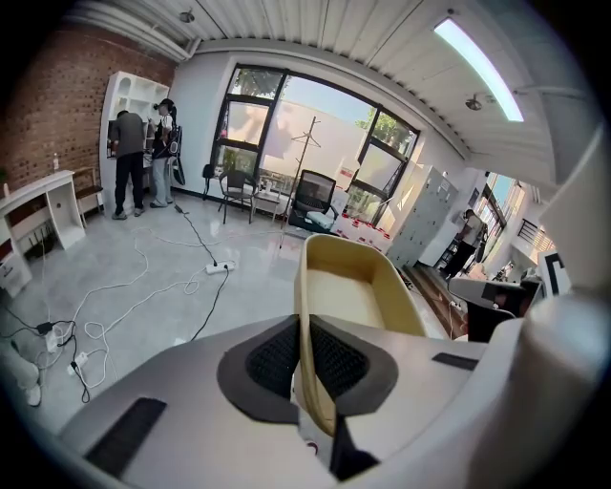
how far away is point 282,174 from point 233,208
Options: 1.0 m | 0.7 m
1.0 m
how far away is point 330,221 from point 270,224
Options: 1.4 m | 3.0 m | 1.0 m | 2.1 m
1.0 m
how far away is point 224,304 from point 217,232
Options: 1.0 m | 1.7 m | 2.9 m | 0.6 m
1.0 m
